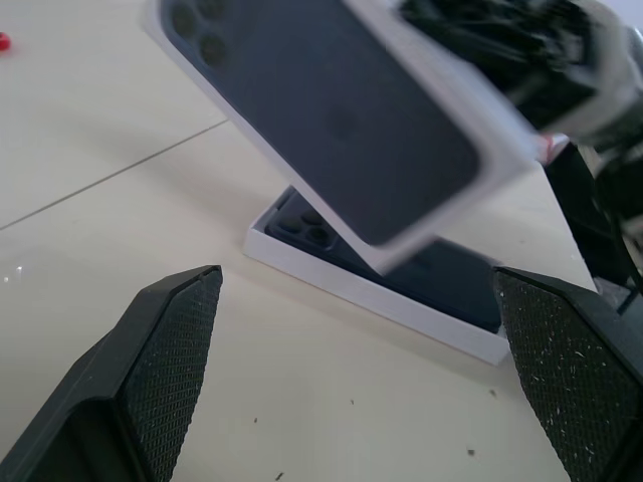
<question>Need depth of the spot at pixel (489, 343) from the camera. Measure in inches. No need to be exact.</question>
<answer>Estimated at 8 in.</answer>
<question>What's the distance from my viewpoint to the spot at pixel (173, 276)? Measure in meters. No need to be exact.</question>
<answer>The depth is 0.09 m.</answer>
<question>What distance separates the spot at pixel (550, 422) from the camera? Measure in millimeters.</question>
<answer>It's roughly 77 mm from the lens.</answer>
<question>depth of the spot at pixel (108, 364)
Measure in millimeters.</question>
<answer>The depth is 60 mm.</answer>
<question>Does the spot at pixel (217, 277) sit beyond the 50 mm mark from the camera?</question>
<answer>yes</answer>
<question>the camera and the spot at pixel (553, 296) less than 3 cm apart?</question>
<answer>no</answer>
